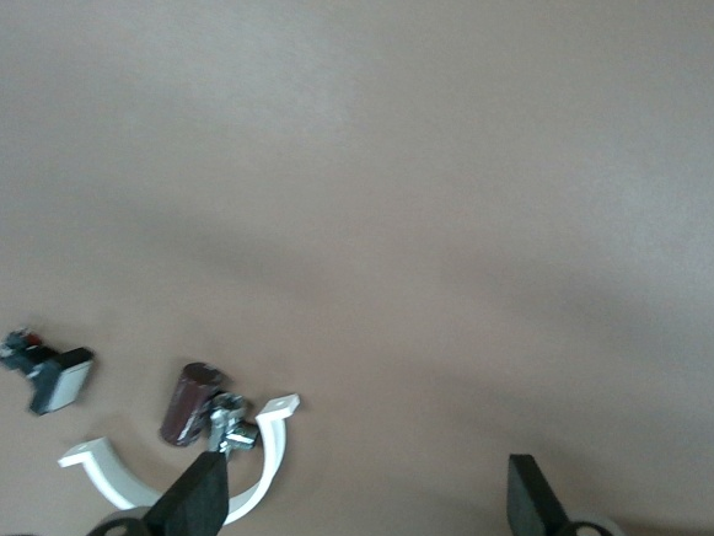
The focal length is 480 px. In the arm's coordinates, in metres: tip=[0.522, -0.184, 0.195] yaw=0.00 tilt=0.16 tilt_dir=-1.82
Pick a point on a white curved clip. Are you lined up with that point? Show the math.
White curved clip: pixel (116, 482)
Where the gripper would land: (393, 318)
Gap right in the image ≈ -0.232 m
Gap up in the image ≈ -0.138 m
Image right, in the arm's axes = (cos(yaw), sin(yaw)) = (cos(0.00), sin(0.00)) = (1.000, 0.000)
Image up, in the arm's axes = (-sin(yaw), cos(yaw)) = (0.000, 1.000)
Move = gap right × image right + gap up × image up = -0.232 × (1.000, 0.000) + (-0.138) × (0.000, 1.000) = (-0.232, -0.138) m
Target = tip + move = (0.522, -0.184) + (-0.232, -0.138) = (0.290, -0.322) m
Distance to move = √((-0.232)² + (-0.138)²) = 0.270 m
Lined up (within 0.02 m)? 0.270 ≥ 0.02, so no
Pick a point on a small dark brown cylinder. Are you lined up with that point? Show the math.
Small dark brown cylinder: pixel (200, 380)
Where the gripper would land: (393, 318)
Gap right in the image ≈ -0.145 m
Gap up in the image ≈ -0.043 m
Image right, in the arm's axes = (cos(yaw), sin(yaw)) = (cos(0.00), sin(0.00)) = (1.000, 0.000)
Image up, in the arm's axes = (-sin(yaw), cos(yaw)) = (0.000, 1.000)
Move = gap right × image right + gap up × image up = -0.145 × (1.000, 0.000) + (-0.043) × (0.000, 1.000) = (-0.145, -0.043) m
Target = tip + move = (0.522, -0.184) + (-0.145, -0.043) = (0.377, -0.227) m
Distance to move = √((-0.145)² + (-0.043)²) = 0.151 m
Lined up (within 0.02 m)? 0.151 ≥ 0.02, so no
